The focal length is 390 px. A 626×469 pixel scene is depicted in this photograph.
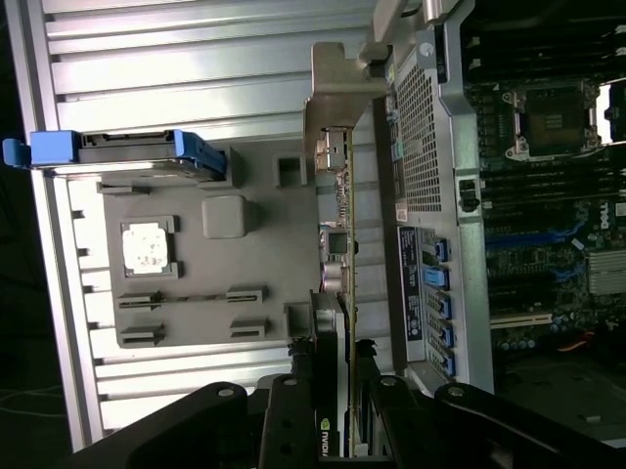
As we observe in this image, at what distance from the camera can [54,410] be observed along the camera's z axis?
1308 millimetres

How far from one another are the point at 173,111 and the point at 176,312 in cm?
20.8

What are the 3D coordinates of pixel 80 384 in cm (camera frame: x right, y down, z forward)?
(-25.3, 15.9, 41.6)

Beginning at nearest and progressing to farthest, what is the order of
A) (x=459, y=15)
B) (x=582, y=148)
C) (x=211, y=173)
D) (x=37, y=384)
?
(x=459, y=15) → (x=211, y=173) → (x=582, y=148) → (x=37, y=384)

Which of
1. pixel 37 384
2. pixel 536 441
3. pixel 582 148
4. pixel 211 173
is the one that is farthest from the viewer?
pixel 37 384

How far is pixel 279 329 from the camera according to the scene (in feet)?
1.333

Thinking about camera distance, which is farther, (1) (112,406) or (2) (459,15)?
(1) (112,406)

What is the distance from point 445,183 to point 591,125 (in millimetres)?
243

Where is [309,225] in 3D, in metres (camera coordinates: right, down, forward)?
(-0.002, -0.015, 0.401)

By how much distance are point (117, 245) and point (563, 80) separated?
0.479 meters

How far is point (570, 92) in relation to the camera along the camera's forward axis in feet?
1.243

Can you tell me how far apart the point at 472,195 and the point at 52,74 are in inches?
16.69

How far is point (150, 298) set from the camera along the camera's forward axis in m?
0.377

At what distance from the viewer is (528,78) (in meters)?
0.377

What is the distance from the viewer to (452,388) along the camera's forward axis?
0.105 meters

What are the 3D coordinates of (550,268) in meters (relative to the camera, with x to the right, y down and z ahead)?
(0.246, 0.030, 0.394)

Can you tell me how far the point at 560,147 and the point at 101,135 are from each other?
41.0cm

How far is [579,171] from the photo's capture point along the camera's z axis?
15.17 inches

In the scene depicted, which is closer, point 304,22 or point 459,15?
point 459,15

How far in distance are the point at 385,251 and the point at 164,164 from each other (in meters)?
0.230

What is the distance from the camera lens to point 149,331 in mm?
380

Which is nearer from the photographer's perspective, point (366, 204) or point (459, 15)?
point (459, 15)

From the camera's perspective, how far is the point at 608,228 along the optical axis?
392 millimetres
